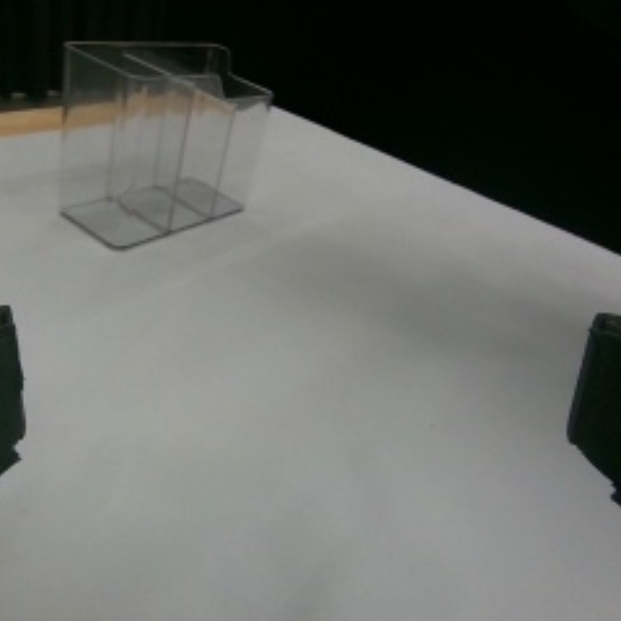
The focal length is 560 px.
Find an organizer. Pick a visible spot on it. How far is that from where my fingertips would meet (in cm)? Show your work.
Where the fingertips would meet: at (291, 348), depth: about 11.4 cm
Organizer: at (164, 117), depth: about 30.6 cm
Ahead = object depth - fingertip depth = 30.6 - 11.4 = 19.2 cm
Right of the fingertips: about -5.3 cm
Down from the fingertips: about -11.3 cm
Distance = sqrt(ahead^2 + right^2 + down^2) = sqrt(19.2^2 + (-5.3)^2 + (-11.3)^2) = 22.9 cm
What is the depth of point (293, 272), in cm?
36.0
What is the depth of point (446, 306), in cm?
36.9
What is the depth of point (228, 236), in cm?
38.0
